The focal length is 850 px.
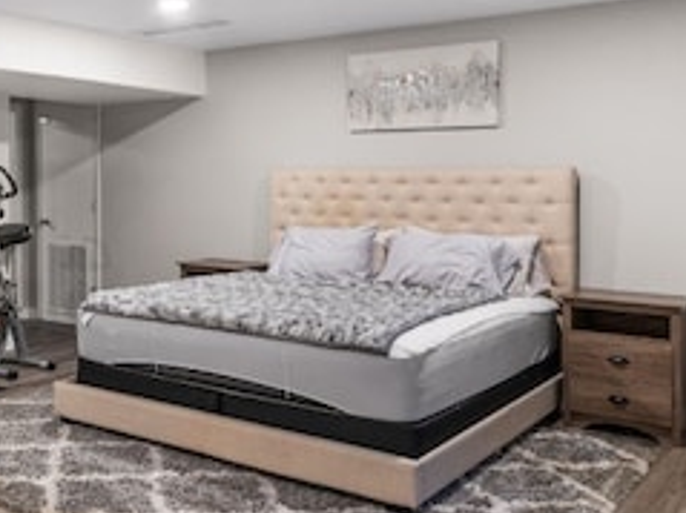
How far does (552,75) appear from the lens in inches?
213

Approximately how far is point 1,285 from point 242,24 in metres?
2.46

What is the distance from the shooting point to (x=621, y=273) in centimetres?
530

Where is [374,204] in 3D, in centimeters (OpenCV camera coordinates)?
(18, -36, 592)

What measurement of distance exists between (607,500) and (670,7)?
9.15 feet

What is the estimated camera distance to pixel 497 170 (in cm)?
555

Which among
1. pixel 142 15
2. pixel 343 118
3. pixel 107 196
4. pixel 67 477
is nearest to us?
pixel 67 477

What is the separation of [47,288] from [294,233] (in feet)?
10.4

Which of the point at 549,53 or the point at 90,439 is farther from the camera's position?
the point at 549,53

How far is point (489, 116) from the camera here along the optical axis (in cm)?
559

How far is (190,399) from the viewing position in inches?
162

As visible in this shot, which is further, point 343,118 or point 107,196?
point 107,196

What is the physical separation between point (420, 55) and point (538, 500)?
3.09 metres

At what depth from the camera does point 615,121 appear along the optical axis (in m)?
5.27

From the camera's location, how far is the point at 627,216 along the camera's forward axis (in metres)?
5.27

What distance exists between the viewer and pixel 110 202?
739 centimetres

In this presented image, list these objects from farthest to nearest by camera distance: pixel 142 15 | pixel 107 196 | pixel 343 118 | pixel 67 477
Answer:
pixel 107 196 → pixel 343 118 → pixel 142 15 → pixel 67 477

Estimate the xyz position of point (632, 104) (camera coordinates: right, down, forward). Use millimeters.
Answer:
(1615, -893, 5211)

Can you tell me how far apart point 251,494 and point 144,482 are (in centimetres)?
48

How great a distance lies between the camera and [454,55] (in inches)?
224

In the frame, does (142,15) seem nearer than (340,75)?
Yes

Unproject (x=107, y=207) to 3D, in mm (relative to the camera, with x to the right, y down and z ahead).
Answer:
(-2146, -442, 7411)

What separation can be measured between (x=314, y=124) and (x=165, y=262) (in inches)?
73.7
